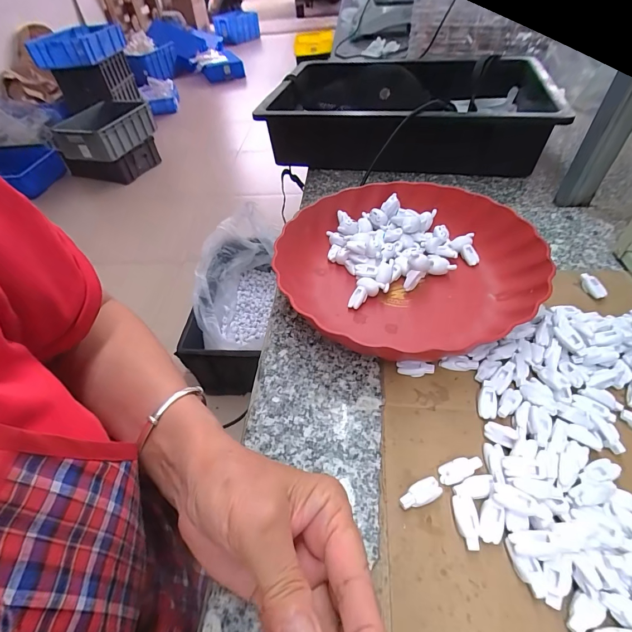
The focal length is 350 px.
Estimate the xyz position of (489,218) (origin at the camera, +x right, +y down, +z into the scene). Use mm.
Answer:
(185, -104, 371)

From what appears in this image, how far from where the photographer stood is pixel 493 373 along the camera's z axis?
0.276 meters

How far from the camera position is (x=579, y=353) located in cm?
27.0

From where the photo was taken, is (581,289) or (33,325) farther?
(581,289)

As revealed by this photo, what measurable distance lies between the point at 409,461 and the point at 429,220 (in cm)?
27.4

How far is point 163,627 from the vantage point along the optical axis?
0.229 metres

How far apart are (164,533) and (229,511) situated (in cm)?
16.3

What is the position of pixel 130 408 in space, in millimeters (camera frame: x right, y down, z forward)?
(-128, 64, 240)

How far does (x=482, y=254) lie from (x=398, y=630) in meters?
0.328

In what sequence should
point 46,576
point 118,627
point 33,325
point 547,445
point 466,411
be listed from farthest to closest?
point 466,411
point 547,445
point 33,325
point 118,627
point 46,576

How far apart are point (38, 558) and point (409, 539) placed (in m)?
0.187

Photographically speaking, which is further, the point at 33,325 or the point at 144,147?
the point at 144,147

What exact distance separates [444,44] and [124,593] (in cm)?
132.2

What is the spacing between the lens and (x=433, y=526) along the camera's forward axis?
0.216 metres

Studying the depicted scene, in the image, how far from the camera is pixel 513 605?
19.0cm

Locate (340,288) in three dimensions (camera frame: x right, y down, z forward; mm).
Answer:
(26, -29, 365)

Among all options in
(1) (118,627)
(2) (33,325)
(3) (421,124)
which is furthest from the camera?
(3) (421,124)

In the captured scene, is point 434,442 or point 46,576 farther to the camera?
point 434,442

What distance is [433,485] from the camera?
0.228 m

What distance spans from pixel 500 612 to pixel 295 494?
5.09 inches

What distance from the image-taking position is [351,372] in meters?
0.299

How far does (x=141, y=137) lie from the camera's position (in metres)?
2.347

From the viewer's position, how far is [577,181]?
0.433 m
